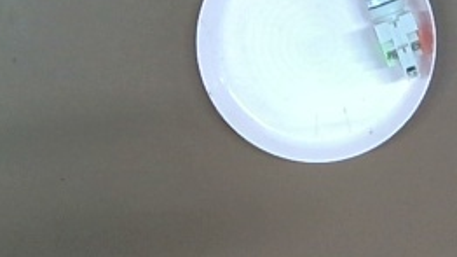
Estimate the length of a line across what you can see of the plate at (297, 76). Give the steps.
Actual size ~ 18.6 cm
Opposite edges: (197, 52), (433, 32)
Apparent size = sqrt((433 - 197)**2 + (52 - 32)**2) = 237 px
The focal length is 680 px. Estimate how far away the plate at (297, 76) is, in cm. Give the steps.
Distance = focal length * actual size / apparent size = 680 * 18.6 / 237 = 53.4 cm
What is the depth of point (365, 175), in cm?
56.0
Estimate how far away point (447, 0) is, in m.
0.531
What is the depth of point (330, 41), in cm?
53.8
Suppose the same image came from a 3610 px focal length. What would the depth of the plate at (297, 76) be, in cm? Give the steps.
Distance = focal length * actual size / apparent size = 3610 * 18.6 / 237 = 283.3 cm
